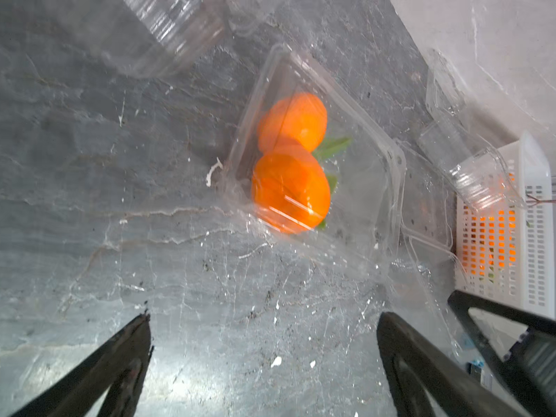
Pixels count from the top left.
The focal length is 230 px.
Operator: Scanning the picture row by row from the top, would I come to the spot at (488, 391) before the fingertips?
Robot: No.
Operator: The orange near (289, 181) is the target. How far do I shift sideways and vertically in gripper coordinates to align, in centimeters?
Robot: Move the gripper 1.6 cm right and 2.3 cm up.
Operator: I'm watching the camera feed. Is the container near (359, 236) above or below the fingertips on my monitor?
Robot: In the camera image, the container near (359, 236) is above the fingertips.
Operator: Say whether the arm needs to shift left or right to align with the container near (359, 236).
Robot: Right for the container near (359, 236).
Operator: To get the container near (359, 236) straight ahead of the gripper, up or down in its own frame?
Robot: Move down.
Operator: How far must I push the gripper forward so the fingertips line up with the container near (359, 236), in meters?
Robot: Approx. 0.195 m.
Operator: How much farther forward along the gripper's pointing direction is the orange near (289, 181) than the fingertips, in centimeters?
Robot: Roughly 9.3 cm ahead of the tips.
